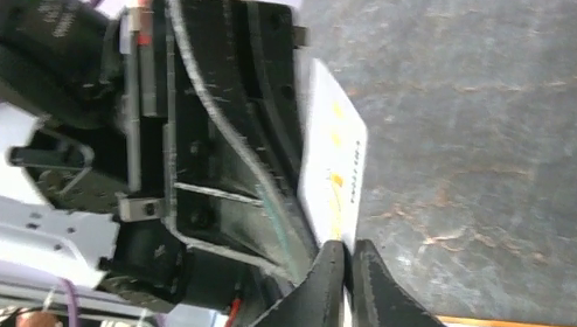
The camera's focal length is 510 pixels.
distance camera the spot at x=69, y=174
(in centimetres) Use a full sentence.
In camera coordinates, the spot at x=69, y=174 has a depth of 32.8 centimetres.
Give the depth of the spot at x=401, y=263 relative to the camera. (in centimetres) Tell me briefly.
The spot at x=401, y=263 is at a depth of 31.6 centimetres.
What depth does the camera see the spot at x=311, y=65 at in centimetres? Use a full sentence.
By my estimate, the spot at x=311, y=65 is 59.2 centimetres from the camera.
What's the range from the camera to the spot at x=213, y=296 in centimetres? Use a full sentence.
In camera coordinates, the spot at x=213, y=296 has a depth of 52.9 centimetres.
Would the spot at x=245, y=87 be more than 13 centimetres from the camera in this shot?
yes
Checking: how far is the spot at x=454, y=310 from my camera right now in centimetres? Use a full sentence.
Looking through the camera, the spot at x=454, y=310 is about 25.9 centimetres away.
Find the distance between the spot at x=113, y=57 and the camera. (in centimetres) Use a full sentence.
The range from the camera to the spot at x=113, y=57 is 27.5 centimetres.
